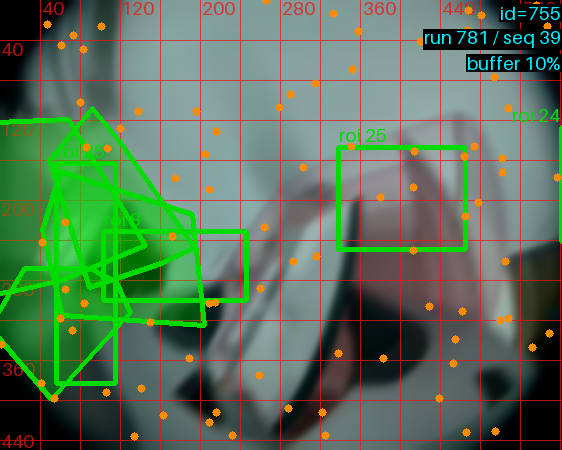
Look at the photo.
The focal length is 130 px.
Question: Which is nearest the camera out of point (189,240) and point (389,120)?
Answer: point (389,120)

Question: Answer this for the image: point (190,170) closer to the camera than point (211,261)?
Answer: yes

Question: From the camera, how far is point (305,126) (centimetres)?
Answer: about 38.5 centimeters

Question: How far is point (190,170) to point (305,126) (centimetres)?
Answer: about 72.0 centimeters

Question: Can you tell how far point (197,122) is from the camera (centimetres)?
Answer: about 48.4 centimeters

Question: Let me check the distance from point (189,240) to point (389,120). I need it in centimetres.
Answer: about 153.7 centimeters

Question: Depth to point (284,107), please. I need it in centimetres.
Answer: about 35.8 centimeters

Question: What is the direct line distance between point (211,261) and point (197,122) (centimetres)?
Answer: about 109.1 centimeters

